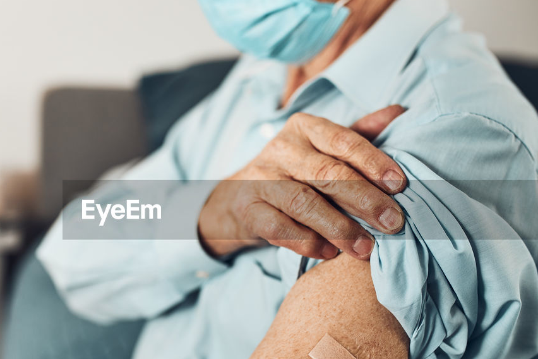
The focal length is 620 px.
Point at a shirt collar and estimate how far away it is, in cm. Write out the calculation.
Position in the image: (372, 48)
Edges: (276, 90), (448, 8)
Apparent span = sqrt((448 - 276)^2 + (90 - 8)^2) = 191 px
True span ≈ 14.3 cm
Distance from the camera = focal length * true span / apparent span = 620 * 14.3 / 191 = 46.4 cm
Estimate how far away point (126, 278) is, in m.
0.61
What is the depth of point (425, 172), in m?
0.36
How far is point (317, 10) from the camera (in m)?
0.48
